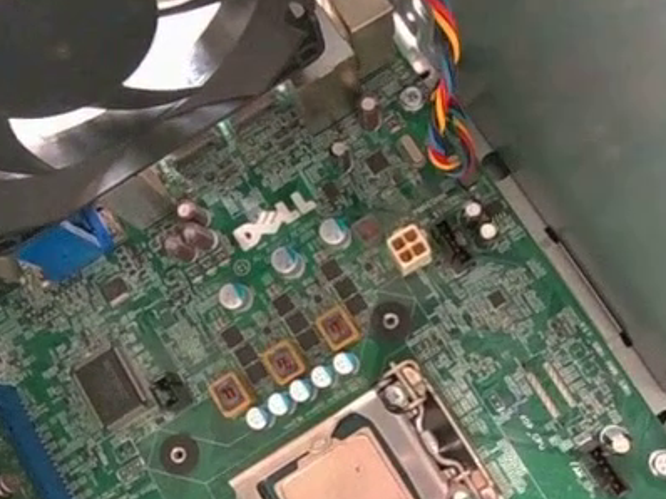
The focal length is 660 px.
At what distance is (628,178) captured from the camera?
14.6cm

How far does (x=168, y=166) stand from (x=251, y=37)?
0.252 feet

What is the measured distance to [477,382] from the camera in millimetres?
191

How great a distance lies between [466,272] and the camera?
7.86 inches

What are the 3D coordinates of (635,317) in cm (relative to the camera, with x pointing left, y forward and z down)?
(-8.8, 18.6, 2.0)

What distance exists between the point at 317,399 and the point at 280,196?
65mm

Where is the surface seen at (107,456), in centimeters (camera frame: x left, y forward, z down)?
(6.8, 19.9, 6.3)

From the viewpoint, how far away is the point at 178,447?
0.645ft

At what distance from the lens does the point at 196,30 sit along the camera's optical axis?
0.522ft

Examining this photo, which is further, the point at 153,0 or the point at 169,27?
the point at 169,27

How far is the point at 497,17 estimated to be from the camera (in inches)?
6.46

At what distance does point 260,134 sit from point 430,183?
57mm

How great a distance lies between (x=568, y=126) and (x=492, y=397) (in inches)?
3.13

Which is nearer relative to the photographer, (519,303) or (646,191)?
(646,191)

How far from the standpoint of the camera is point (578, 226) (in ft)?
0.618

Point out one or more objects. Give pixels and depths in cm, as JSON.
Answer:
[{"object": "black fan", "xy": [49, 22], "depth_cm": 11.3}, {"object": "dark metal bracket", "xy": [419, 409], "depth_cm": 18.9}]

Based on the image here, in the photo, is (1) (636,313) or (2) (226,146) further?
(2) (226,146)

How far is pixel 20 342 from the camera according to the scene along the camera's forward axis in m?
0.211
